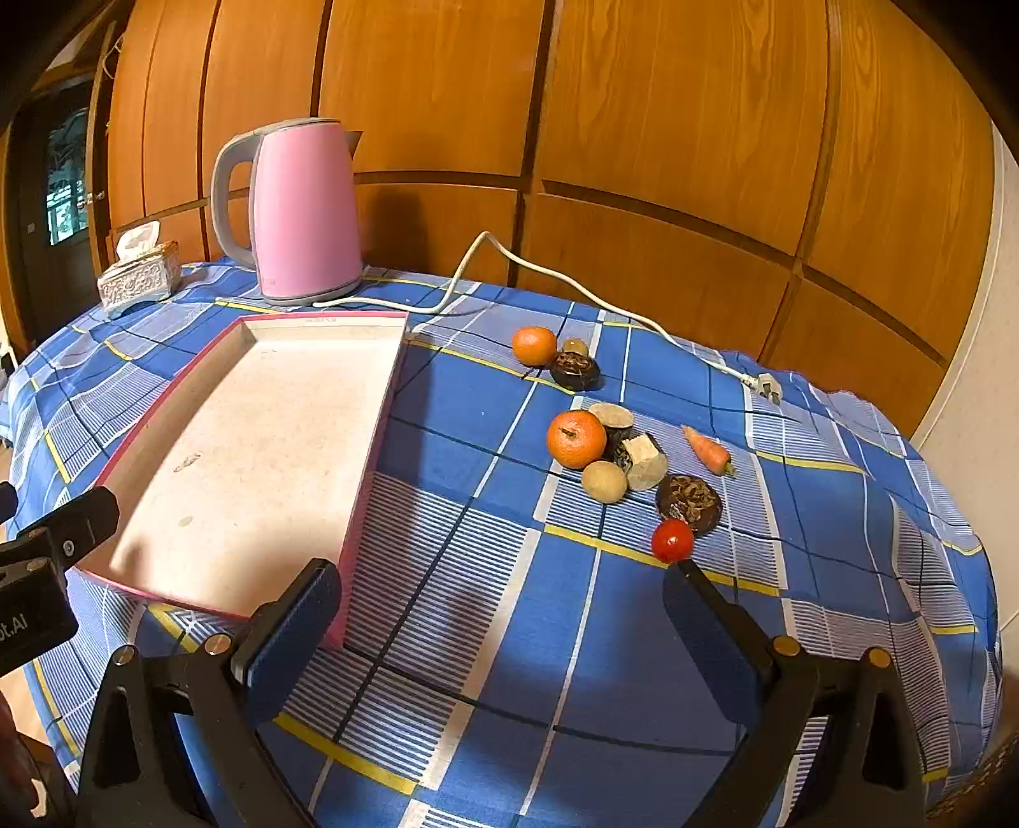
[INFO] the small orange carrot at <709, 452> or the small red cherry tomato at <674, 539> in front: the small red cherry tomato
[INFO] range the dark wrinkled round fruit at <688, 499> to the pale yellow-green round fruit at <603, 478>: 5.6cm
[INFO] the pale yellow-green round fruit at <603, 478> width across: 3.0cm
